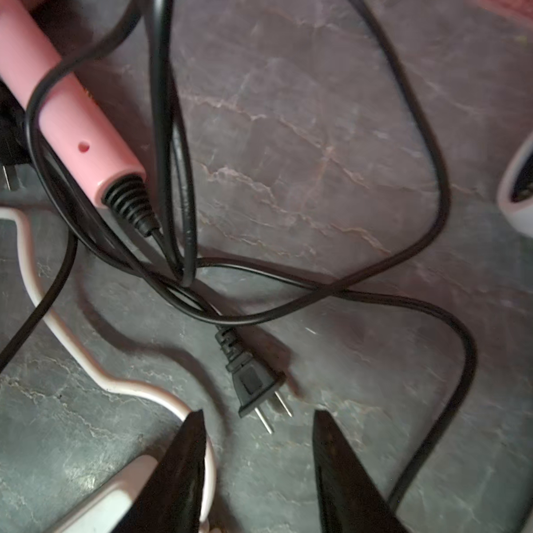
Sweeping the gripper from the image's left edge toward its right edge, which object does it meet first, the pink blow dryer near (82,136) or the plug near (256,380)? the pink blow dryer
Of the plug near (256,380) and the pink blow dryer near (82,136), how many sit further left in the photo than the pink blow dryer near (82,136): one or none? none
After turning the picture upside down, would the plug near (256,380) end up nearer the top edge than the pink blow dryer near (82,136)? yes
